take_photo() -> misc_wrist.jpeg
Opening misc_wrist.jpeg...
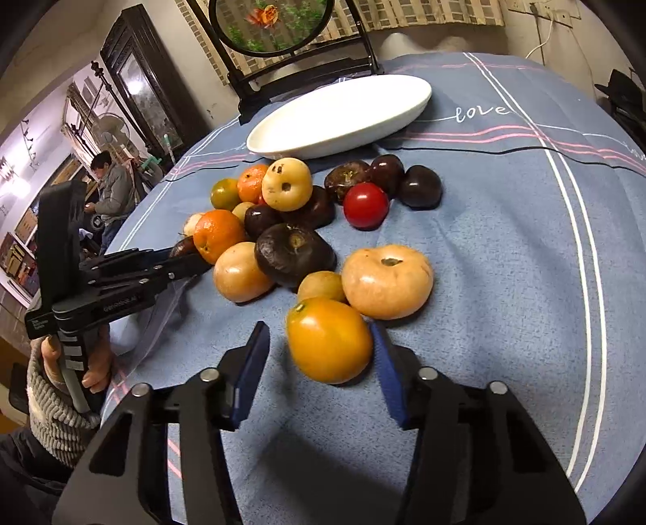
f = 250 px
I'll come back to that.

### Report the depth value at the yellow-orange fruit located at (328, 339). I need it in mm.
roughly 97 mm

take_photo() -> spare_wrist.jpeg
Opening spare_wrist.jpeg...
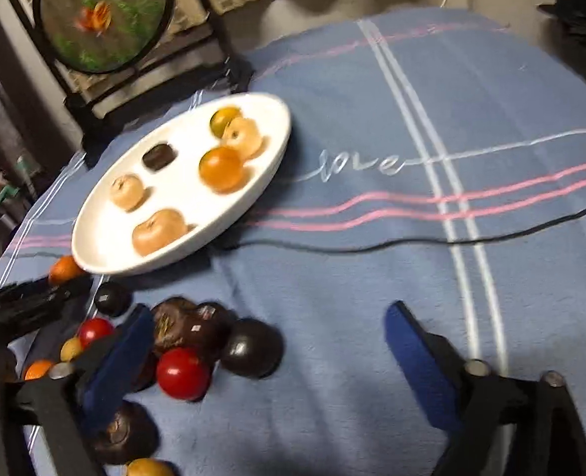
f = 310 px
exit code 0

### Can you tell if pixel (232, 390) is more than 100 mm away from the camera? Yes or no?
yes

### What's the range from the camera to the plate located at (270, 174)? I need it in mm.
roughly 220 mm

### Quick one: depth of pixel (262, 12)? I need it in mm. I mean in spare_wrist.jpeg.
roughly 842 mm

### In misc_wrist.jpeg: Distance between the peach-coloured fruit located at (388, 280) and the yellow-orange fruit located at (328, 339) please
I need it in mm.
roughly 35 mm

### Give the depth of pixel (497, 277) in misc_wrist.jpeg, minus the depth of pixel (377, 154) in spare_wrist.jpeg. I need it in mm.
-109 mm

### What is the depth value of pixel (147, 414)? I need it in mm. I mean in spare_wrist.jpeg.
roughly 148 mm

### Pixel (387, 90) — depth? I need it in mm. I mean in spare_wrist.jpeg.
roughly 266 mm

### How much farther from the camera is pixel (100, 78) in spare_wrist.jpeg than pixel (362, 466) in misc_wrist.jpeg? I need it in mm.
908 mm

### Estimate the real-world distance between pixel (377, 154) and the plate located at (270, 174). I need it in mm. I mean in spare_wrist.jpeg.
roughly 80 mm

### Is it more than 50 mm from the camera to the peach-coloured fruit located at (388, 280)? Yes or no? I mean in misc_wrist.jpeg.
yes

